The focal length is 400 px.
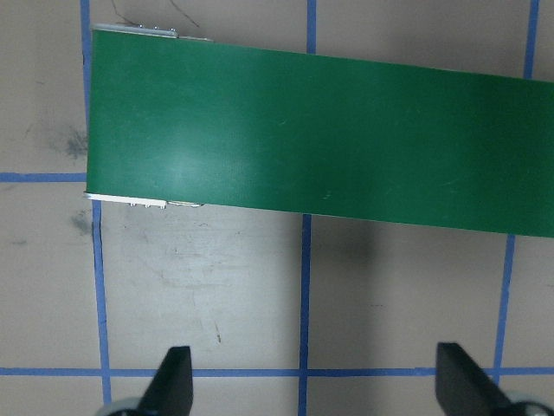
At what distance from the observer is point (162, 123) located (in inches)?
14.86

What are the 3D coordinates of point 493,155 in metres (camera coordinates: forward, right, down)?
(0.395, 0.210, -0.051)

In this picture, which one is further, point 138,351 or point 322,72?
point 138,351

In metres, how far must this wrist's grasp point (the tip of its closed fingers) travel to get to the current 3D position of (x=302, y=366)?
0.357

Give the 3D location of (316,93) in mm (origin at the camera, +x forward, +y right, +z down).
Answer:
(380, 34, -108)

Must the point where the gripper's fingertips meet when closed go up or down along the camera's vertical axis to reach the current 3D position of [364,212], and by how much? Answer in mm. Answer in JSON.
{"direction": "up", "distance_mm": 53}

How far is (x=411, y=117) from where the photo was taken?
0.387 m

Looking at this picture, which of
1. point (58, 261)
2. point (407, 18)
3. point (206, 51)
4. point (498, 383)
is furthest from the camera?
point (498, 383)

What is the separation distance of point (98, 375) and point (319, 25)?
484 mm

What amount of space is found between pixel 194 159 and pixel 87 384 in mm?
321

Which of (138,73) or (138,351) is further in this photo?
(138,351)

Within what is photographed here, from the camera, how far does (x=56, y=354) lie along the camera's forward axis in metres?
0.481

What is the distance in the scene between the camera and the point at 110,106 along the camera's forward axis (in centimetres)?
37.4

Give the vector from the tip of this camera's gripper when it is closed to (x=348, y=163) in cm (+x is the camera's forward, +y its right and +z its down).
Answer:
(22.7, 5.4, -10.1)

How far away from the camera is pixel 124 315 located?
47.6 centimetres

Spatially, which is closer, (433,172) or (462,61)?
(433,172)

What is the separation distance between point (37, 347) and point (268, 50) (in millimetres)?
435

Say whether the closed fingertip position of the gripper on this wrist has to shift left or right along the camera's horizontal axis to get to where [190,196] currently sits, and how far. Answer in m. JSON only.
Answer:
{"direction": "left", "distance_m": 0.099}

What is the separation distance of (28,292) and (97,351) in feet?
0.347

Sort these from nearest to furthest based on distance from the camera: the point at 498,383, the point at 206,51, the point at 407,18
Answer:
the point at 206,51, the point at 407,18, the point at 498,383

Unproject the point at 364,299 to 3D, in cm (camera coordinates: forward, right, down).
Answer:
(48.0, 10.1, 11.0)

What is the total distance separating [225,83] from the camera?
37.5cm

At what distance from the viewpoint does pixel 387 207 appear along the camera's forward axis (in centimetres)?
39.3

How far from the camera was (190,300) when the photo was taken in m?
0.475

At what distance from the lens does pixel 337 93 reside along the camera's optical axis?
0.380 metres

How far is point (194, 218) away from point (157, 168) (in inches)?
3.77

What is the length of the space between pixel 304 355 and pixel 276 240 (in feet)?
0.485
